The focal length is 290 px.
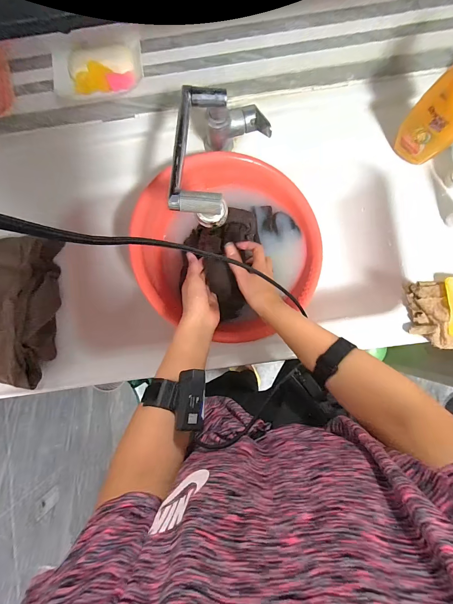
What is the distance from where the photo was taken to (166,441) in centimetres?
34.9

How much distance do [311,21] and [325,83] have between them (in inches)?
4.26

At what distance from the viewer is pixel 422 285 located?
540 mm

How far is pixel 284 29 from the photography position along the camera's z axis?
0.443 metres

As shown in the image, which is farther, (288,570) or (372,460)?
(372,460)

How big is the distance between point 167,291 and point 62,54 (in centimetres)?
37.8

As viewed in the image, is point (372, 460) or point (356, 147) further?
point (356, 147)

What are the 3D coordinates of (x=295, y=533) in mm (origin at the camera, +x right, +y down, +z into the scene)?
(53, 178, 223)

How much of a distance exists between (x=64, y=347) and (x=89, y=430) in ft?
2.830

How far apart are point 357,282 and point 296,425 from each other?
0.433m

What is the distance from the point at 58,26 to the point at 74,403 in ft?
3.843

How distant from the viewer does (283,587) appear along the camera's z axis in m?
0.189

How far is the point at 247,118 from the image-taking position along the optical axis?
49.2 cm

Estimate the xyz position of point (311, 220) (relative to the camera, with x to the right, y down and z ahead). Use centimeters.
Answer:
(17.4, -16.7, 59.2)

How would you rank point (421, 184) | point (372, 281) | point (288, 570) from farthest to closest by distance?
point (372, 281), point (421, 184), point (288, 570)

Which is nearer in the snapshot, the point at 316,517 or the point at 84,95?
the point at 316,517

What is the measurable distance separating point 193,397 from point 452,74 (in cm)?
56.1

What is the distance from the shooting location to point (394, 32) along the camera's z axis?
1.477 ft

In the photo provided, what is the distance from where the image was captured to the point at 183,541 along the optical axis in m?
0.221

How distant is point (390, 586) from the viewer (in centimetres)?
17.8

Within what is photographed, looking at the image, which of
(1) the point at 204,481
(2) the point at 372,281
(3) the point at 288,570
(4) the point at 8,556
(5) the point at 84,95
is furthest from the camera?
(4) the point at 8,556

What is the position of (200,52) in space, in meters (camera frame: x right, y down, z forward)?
(-0.040, -0.393, 0.457)

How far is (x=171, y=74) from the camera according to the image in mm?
481
